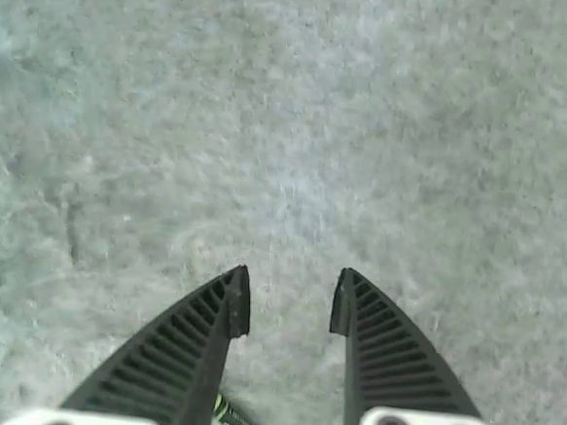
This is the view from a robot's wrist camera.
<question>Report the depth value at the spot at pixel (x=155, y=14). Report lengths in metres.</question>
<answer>0.220 m</answer>
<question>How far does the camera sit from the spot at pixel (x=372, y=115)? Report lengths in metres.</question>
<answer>0.230 m</answer>
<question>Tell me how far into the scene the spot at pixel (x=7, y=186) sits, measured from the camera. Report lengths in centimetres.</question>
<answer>22.4 cm</answer>
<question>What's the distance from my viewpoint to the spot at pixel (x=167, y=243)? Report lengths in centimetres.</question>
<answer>23.1 cm</answer>
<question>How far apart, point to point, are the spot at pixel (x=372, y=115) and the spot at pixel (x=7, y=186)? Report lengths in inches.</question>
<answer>7.5 in</answer>
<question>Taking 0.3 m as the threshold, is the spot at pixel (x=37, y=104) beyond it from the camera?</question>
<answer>No</answer>
